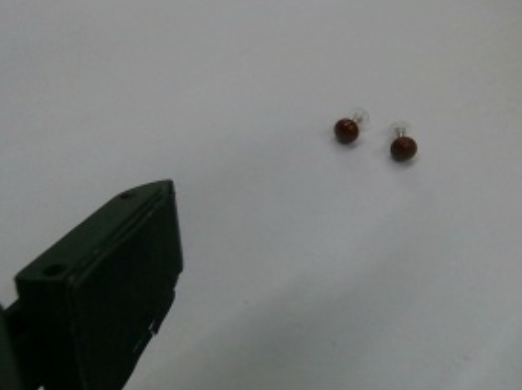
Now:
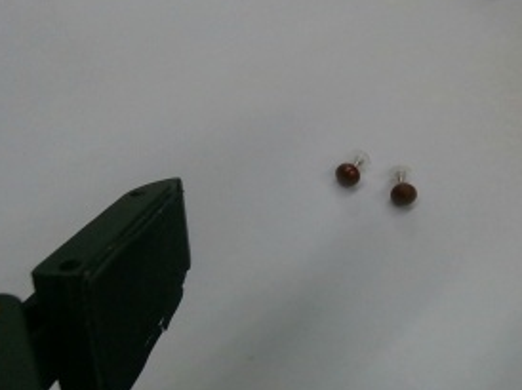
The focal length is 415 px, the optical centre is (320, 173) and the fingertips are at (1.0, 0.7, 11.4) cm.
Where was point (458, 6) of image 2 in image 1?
out of view
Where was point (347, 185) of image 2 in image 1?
[346, 142]
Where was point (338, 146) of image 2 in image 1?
[336, 106]
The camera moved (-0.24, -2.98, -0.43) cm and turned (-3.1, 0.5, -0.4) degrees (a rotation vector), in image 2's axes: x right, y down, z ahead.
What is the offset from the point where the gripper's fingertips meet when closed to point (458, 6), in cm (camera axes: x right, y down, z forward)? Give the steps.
In image 1: out of view, so can't triangulate
Depth ~ 29.6 cm
Right of the camera = (x - centre x) * depth / focal length = (458 - 320) * 29.6 / 415 = 9.8 cm
Down from the camera = (y - centre y) * depth / focal length = (6 - 173) * 29.6 / 415 = -11.9 cm
From the fingertips = (right, down, depth) - fingertips = (9.8, -11.9, 29.6) - (1.0, 0.7, 11.4) = (8.8, -12.6, 18.2) cm
If I closed now, would that point be between the fingertips? no
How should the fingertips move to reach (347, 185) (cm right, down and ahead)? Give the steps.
In image 1: (346, 142)
Lens distortion: small
Corrected for the turn = (346, 142) rotated by (3.1, -0.5, 0.4) degrees = (343, 120)
Parallax in y = 120 - 185 = -65 px
Pixels from centre = 120 - 173 = -53 px
Depth = (focal length * move down - pixels from centre * move ahead) / parallax = (415 * (-2.98) - (-53) * (-0.43)) / (-65) = (-1236.7 - 22.79) / (-65) = -1259.49 / (-65) = 19.4 cm
Right of the camera = (x - centre x) * depth / focal length = (347 - 320) * 19.4 / 415 = 1.3 cm
Down from the camera = (y - centre y) * depth / focal length = (185 - 173) * 19.4 / 415 = 0.6 cm
From the fingertips = (right, down, depth) - fingertips = (1.3, 0.6, 19.4) - (1.0, 0.7, 11.4) = (0.3, -0.1, 8.0) cm
If I closed now, would that point be between the fingertips? no
